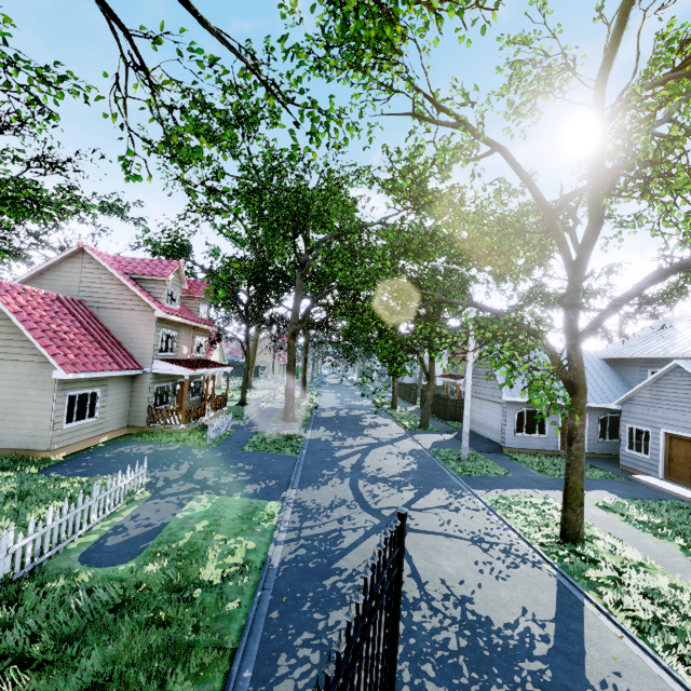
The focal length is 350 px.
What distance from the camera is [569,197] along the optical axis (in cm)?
874

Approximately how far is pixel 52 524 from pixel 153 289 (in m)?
13.8

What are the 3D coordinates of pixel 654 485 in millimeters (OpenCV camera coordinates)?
(13416, 6064, 14984)

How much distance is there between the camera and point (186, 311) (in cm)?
2227

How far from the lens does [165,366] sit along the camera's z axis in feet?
59.3

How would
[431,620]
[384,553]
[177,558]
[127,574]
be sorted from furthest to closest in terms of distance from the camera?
[177,558]
[127,574]
[431,620]
[384,553]

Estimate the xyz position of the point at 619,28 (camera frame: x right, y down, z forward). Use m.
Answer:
(4.73, -5.48, 5.97)

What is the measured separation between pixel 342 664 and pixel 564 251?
1056 cm

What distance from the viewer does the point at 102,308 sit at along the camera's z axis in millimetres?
18000

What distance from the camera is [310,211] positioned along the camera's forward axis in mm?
20859

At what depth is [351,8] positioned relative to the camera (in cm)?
574

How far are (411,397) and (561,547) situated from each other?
33196 mm

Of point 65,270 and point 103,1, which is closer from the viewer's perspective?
point 103,1

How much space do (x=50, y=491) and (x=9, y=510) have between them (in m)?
1.43

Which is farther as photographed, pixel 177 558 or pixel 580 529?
pixel 580 529

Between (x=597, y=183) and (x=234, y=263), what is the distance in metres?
8.96

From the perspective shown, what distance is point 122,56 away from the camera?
537cm

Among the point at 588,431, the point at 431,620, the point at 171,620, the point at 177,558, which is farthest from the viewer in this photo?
the point at 588,431

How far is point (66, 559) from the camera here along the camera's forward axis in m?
7.38

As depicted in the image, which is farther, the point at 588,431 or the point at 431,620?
the point at 588,431

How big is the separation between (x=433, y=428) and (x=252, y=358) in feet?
90.0

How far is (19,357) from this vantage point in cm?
1293

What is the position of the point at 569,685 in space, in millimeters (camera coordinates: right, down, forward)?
(3460, 5244, 5336)
